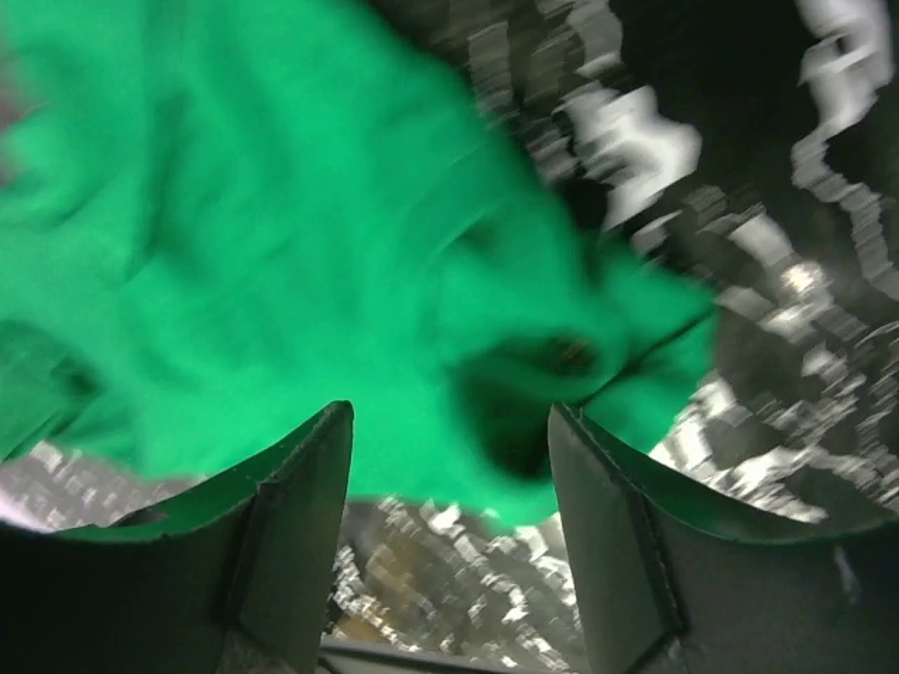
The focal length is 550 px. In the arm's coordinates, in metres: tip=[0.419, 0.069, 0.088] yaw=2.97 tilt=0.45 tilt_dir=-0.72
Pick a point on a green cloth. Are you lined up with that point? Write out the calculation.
Green cloth: pixel (267, 216)
Spot straight below the gripper: (513, 304)
Offset right in the image ≈ -0.113 m
Offset up in the image ≈ 0.010 m
Image right, in the arm's axes = (cos(yaw), sin(yaw)) = (cos(2.97), sin(2.97)) = (-0.985, 0.171)
Image up, in the arm's axes = (-sin(yaw), cos(yaw)) = (-0.171, -0.985)
Move = offset right · image right + offset up · image up = -0.113 · (-0.985, 0.171) + 0.010 · (-0.171, -0.985) = (0.110, -0.029) m
Target = tip + move = (0.419, 0.069) + (0.110, -0.029) = (0.529, 0.040) m
Length of the move = √(0.110² + (-0.029)²) = 0.114 m
Lined up (within 0.02 m)? 0.114 ≥ 0.02, so no
